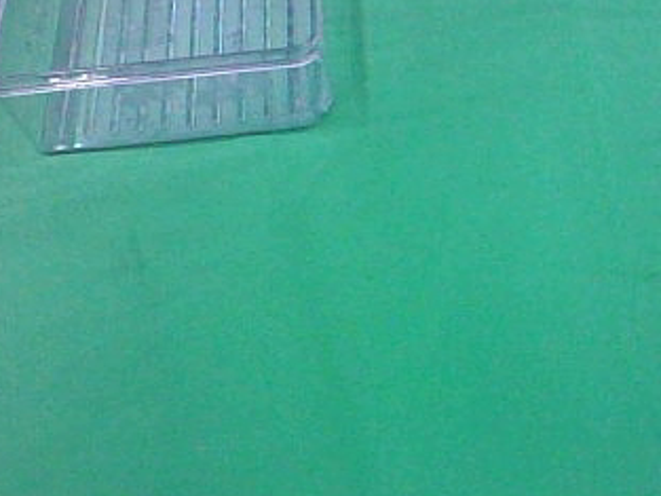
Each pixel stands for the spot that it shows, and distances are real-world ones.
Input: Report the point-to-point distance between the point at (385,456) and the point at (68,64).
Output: 23.7 cm
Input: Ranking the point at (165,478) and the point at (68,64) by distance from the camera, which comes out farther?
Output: The point at (68,64)
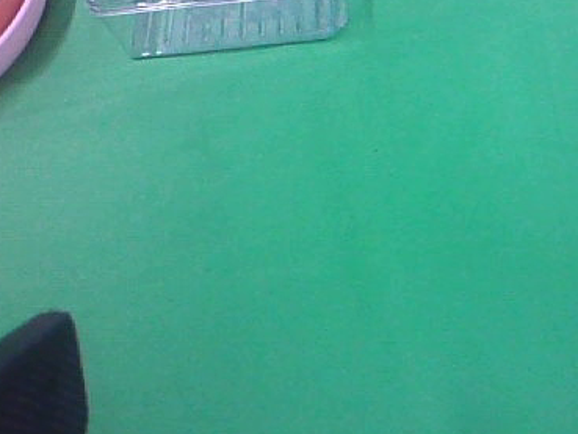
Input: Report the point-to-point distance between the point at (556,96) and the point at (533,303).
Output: 11.2 cm
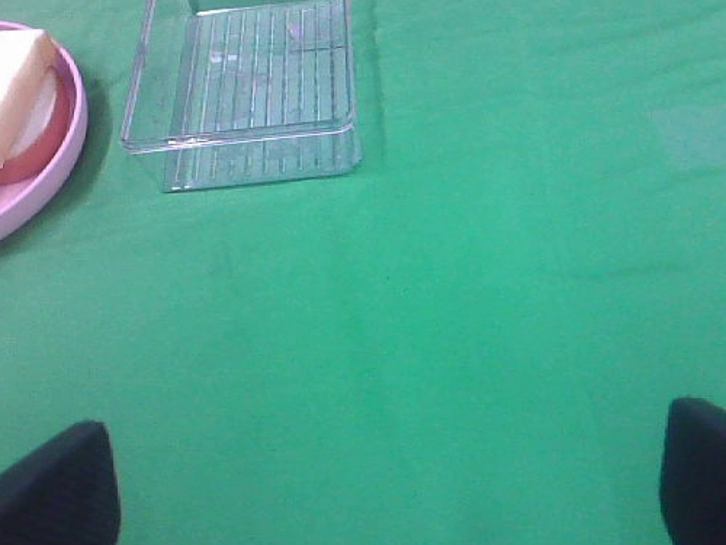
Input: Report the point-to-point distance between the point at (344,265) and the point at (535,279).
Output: 10.3 cm
